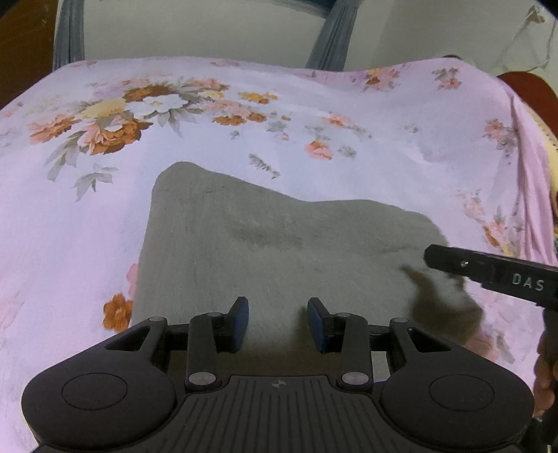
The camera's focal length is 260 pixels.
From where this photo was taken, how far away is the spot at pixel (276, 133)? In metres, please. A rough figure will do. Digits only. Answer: 0.45
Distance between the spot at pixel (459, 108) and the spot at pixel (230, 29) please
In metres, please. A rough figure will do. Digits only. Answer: 1.57
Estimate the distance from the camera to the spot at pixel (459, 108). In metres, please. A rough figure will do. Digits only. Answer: 0.55
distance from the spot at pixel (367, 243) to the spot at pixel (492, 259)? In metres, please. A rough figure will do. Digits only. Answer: 0.11
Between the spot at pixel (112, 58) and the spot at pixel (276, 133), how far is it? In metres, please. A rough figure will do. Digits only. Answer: 1.72
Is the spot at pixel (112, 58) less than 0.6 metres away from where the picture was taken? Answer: no
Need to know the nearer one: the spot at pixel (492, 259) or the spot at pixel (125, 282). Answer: spot at pixel (492, 259)
